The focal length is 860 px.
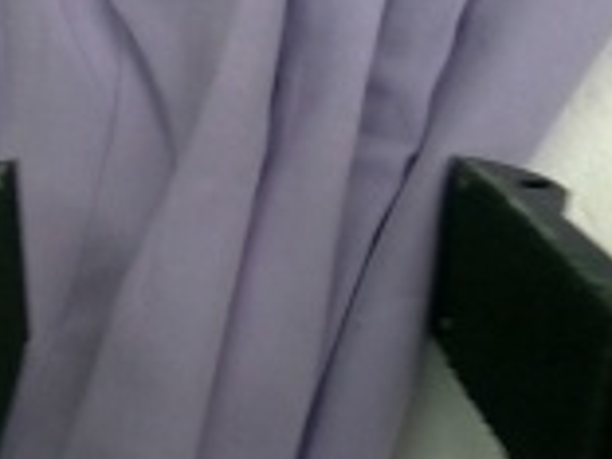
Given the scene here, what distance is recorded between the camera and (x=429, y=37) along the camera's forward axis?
0.109m

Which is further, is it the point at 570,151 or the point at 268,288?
the point at 570,151

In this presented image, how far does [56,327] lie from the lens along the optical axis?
0.312 feet

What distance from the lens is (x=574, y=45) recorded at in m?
0.110

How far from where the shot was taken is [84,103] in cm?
10.5

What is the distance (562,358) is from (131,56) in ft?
0.211

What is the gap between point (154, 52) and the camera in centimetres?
10.8

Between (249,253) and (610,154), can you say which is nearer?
(249,253)

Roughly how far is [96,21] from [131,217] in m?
0.030

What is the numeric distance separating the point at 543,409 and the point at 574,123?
48 mm

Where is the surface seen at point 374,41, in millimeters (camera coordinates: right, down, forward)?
(8, -22, 105)

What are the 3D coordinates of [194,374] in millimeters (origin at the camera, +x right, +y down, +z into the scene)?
(-12, 15, 88)

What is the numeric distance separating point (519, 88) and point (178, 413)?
5.5cm

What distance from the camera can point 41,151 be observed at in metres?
0.103

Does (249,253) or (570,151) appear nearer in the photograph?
(249,253)

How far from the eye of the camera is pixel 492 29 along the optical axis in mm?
109

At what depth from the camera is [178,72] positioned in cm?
10.6

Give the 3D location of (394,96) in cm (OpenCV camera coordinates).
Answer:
(1.0, -1.6, 10.5)

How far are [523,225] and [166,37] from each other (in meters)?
0.051

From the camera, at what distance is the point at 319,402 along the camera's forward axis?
9.1 centimetres
